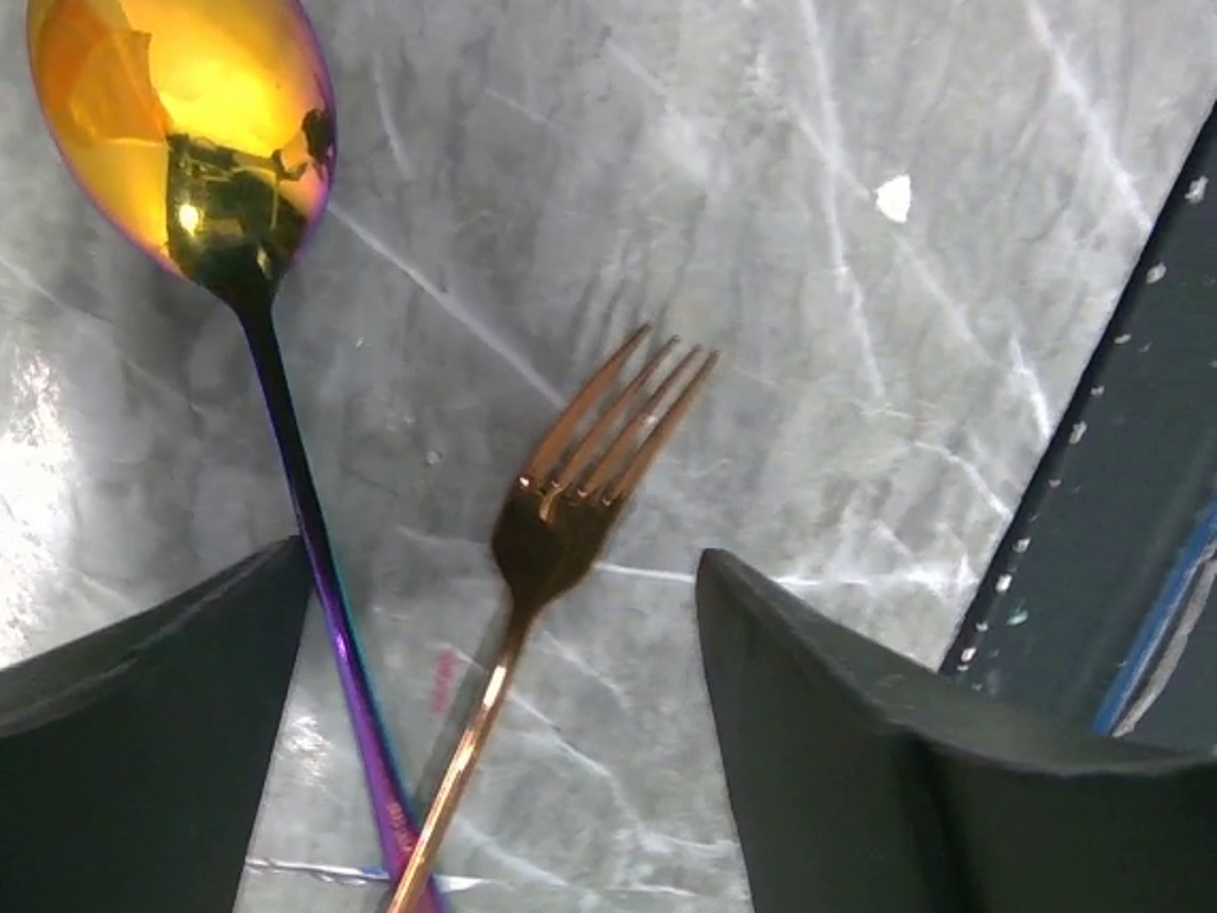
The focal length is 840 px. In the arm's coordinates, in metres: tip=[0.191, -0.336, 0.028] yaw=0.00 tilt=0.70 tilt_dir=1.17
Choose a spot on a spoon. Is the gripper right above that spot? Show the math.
Spoon: at (184, 111)
Where the gripper would land: (477, 539)
Offset right in the image ≈ -0.046 m
Offset up in the image ≈ 0.072 m
Image right, in the arm's axes = (cos(yaw), sin(yaw)) = (cos(0.00), sin(0.00)) = (1.000, 0.000)
Image up, in the arm's axes = (-sin(yaw), cos(yaw)) = (0.000, 1.000)
Move = offset right · image right + offset up · image up = -0.046 · (1.000, 0.000) + 0.072 · (0.000, 1.000) = (-0.046, 0.072) m
Goal = tip + move = (0.191, -0.336) + (-0.046, 0.072) = (0.145, -0.264) m
Length of the move = √((-0.046)² + 0.072²) = 0.085 m
Lined up (within 0.02 m)? 0.085 ≥ 0.02, so no
